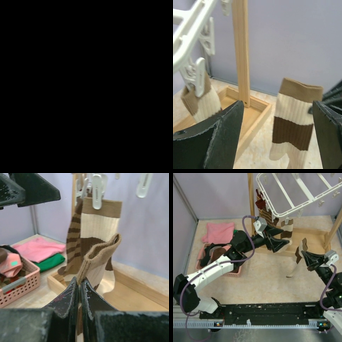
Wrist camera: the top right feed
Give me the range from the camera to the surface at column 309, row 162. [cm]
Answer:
It's 48.6 centimetres away.
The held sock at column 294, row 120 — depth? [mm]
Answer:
Roughly 245 millimetres from the viewpoint.
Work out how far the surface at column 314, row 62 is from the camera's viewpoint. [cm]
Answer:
Looks like 65.8 centimetres.
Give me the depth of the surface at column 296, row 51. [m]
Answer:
The depth is 0.662 metres.
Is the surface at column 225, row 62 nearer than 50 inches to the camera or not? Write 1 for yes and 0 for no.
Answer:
1
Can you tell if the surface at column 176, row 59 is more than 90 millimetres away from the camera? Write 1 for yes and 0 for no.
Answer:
1
